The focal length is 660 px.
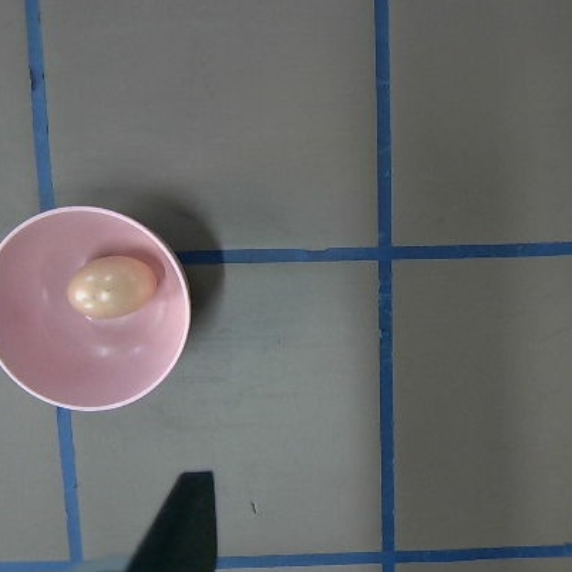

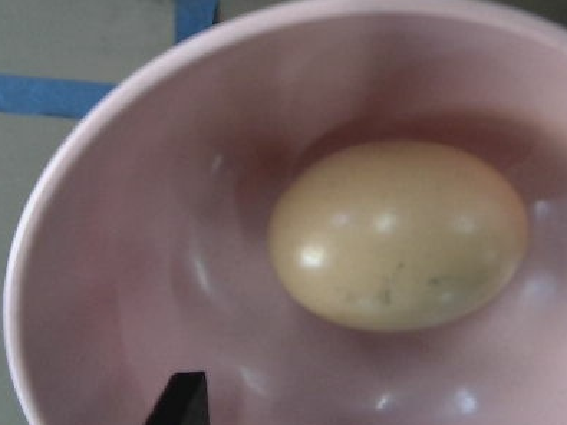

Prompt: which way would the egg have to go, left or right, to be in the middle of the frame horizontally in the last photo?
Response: Left

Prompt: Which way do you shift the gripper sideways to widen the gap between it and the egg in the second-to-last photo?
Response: Right

